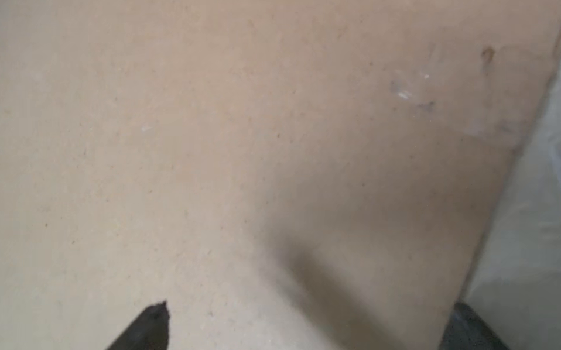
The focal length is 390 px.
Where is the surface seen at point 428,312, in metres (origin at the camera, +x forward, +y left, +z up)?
(0.107, -0.039, -0.033)

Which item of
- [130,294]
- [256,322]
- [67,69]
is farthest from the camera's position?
[67,69]

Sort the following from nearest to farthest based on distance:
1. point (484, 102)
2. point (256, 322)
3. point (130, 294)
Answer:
point (484, 102)
point (256, 322)
point (130, 294)

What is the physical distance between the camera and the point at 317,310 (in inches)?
4.85

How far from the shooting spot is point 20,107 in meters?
0.208

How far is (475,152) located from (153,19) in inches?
5.10

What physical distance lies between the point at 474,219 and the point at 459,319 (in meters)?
0.023

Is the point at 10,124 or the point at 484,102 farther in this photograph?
the point at 10,124

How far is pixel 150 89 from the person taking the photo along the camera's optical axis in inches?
6.21

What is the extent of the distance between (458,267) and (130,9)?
15.3 cm

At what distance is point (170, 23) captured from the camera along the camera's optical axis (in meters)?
0.152

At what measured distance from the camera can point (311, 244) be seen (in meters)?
0.124

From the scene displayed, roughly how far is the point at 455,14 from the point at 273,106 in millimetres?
60

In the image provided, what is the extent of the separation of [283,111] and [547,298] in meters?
0.083

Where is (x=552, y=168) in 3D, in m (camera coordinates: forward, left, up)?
(0.090, -0.064, 0.002)

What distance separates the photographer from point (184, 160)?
0.148 meters

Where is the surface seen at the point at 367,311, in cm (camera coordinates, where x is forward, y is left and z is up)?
(11.6, -2.5, -3.5)

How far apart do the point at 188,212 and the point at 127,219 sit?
0.032m

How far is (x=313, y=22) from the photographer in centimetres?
12.0

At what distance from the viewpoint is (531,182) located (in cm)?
9.2

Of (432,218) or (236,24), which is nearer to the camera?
(432,218)

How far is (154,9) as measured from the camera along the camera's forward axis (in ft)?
0.515

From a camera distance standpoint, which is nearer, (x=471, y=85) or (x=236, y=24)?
(x=471, y=85)
